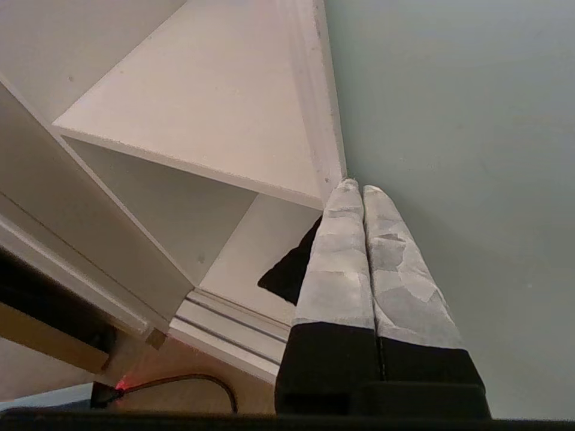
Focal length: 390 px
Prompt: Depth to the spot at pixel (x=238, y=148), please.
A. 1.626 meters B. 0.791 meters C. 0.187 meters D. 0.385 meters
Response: D. 0.385 meters

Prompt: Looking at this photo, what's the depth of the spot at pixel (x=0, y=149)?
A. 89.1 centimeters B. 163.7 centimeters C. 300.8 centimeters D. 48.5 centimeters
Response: D. 48.5 centimeters

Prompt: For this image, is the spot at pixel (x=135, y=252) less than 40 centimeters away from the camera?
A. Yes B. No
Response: B. No

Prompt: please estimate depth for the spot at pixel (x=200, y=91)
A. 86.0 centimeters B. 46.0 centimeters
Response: B. 46.0 centimeters

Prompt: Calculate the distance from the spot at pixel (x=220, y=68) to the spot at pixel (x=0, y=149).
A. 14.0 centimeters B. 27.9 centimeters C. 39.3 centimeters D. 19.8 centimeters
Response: B. 27.9 centimeters

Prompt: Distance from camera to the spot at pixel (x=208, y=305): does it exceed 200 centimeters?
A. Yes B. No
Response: B. No

